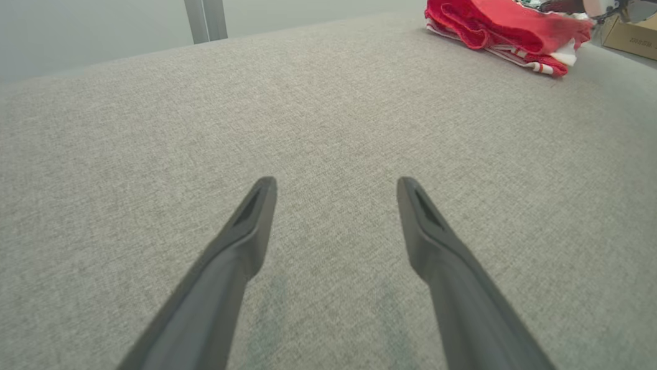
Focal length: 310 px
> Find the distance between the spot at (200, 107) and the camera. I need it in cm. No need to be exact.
22
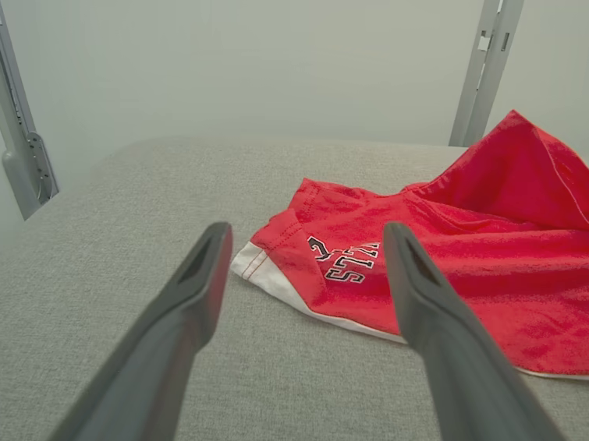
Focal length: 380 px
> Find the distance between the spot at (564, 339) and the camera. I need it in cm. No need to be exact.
24
